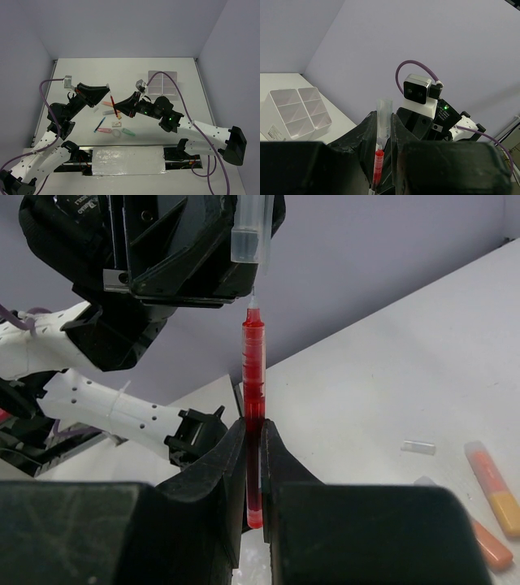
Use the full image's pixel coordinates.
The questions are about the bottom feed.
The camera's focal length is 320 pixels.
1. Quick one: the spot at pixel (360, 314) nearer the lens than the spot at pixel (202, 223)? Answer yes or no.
no
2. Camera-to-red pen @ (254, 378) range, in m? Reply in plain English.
Maybe 0.133 m.
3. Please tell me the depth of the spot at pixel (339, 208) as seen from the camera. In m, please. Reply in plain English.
Approximately 0.607 m.
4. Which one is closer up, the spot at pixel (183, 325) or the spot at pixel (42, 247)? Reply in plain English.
The spot at pixel (42, 247) is closer to the camera.
